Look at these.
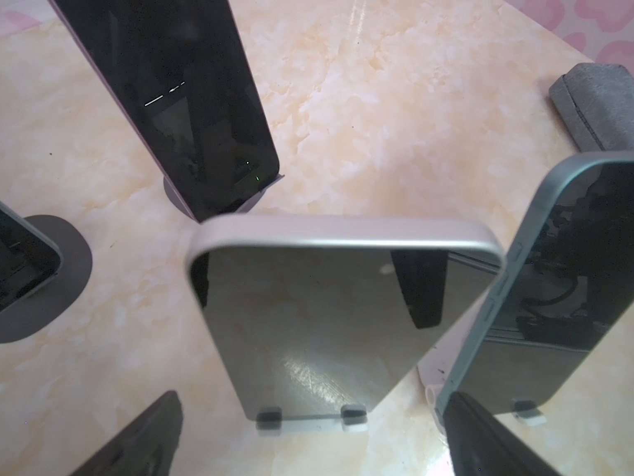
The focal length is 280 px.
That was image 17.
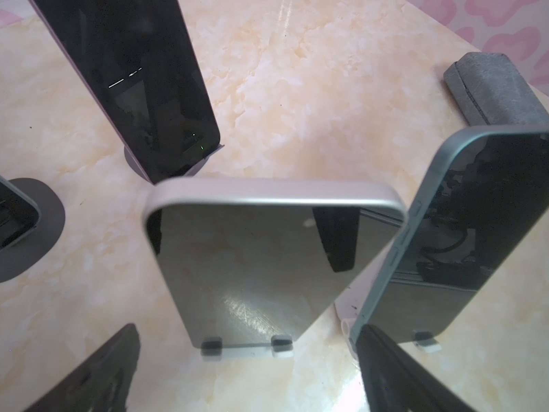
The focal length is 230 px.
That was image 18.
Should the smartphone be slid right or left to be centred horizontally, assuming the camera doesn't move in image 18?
Left.
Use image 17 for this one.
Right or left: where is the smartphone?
Right.
